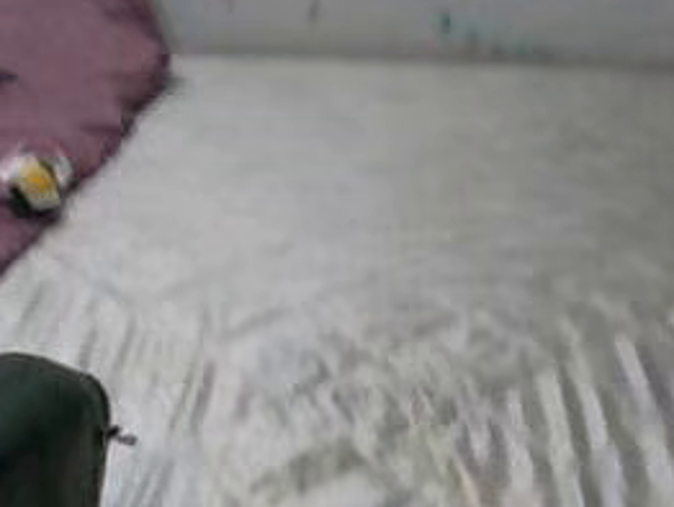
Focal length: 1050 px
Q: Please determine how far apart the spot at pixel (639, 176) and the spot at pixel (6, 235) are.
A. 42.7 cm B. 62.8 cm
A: B.
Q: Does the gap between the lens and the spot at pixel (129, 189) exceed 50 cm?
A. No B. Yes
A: B.
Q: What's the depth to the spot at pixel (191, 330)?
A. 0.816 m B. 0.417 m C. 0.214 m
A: A.
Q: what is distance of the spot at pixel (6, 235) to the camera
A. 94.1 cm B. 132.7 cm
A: A.
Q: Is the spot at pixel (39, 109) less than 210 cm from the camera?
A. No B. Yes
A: B.
